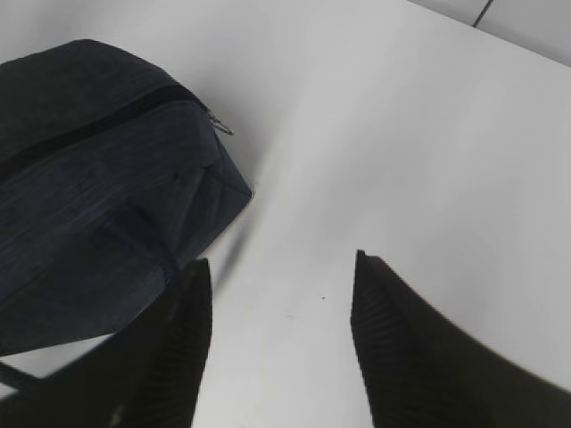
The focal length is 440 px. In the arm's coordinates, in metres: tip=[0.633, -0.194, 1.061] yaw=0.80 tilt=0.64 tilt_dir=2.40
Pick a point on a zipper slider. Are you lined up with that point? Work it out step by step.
Zipper slider: pixel (220, 125)
Going straight down, the gripper lands at: (284, 290)
Offset right in the picture ≈ -0.060 m
Offset up in the picture ≈ 0.158 m
Picture right, in the arm's axes = (cos(yaw), sin(yaw)) = (cos(0.80), sin(0.80)) = (0.697, 0.717)
Picture up, in the arm's axes = (-sin(yaw), cos(yaw)) = (-0.717, 0.697)
Move = offset right × picture right + offset up × picture up = -0.060 × (0.697, 0.717) + 0.158 × (-0.717, 0.697) = (-0.155, 0.067) m
New position = tip + move = (0.633, -0.194) + (-0.155, 0.067) = (0.478, -0.127) m
Distance to move = √((-0.155)² + 0.067²) = 0.169 m
Lined up (within 0.02 m)? 0.169 ≥ 0.02, so no
